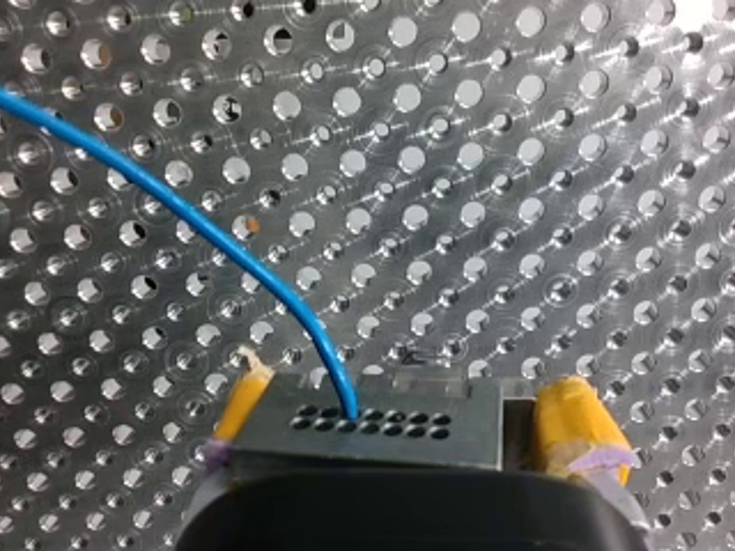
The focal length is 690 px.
farther of the surface at (662, 196) and the surface at (648, 501):
the surface at (648, 501)
real distance the surface at (56, 205) to the surface at (47, 400):
7.9cm
Euclidean the surface at (33, 92)–the surface at (662, 196):
21.4cm
the surface at (33, 92) depth value:
23.9cm
sensor-to-surface at (47, 400) distance:
27.5cm
the surface at (674, 237) camera depth:
23.5cm
the surface at (56, 205) observed depth:
25.0cm
lens-to-surface at (65, 92) distance:
23.9cm
